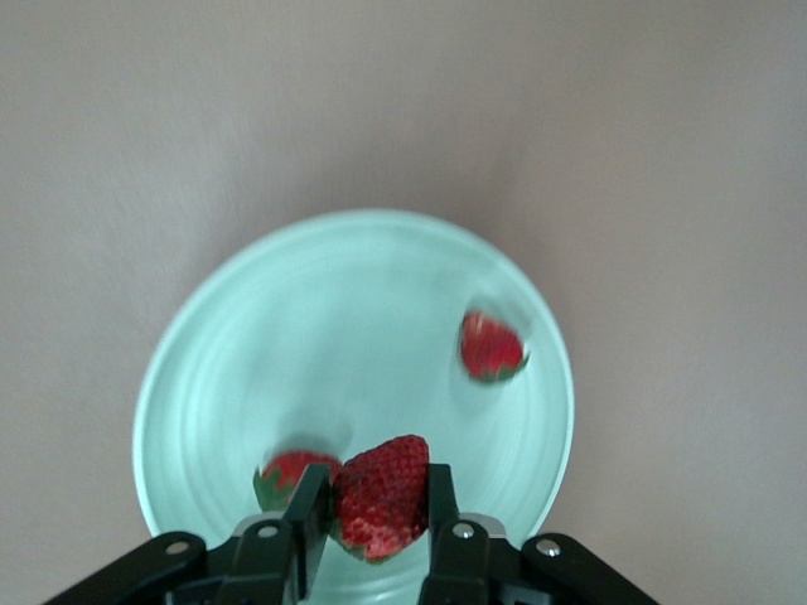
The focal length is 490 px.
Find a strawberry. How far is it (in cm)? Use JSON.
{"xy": [380, 485], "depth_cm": 14.1}
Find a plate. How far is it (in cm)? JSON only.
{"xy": [318, 340], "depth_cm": 22.6}
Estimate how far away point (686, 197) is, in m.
0.280
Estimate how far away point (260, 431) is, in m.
0.223
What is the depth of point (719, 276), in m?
0.291
